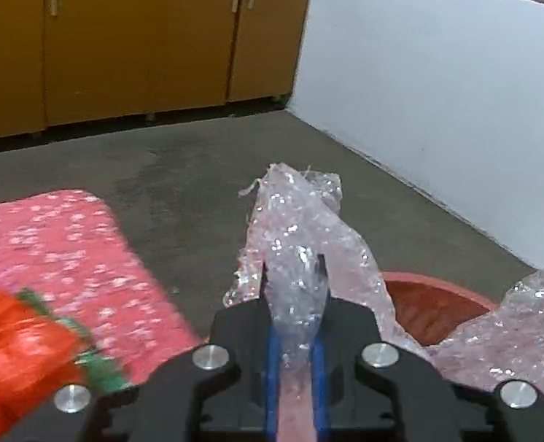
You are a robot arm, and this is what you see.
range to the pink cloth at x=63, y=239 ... 407 millimeters
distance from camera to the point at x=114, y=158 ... 1536 millimeters
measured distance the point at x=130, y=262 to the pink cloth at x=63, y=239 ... 75 millimeters
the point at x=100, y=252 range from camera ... 403 millimeters
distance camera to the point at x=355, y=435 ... 69 millimeters
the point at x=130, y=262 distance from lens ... 400 millimeters
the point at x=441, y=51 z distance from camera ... 1387 millimeters
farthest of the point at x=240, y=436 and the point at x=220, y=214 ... The point at x=220, y=214
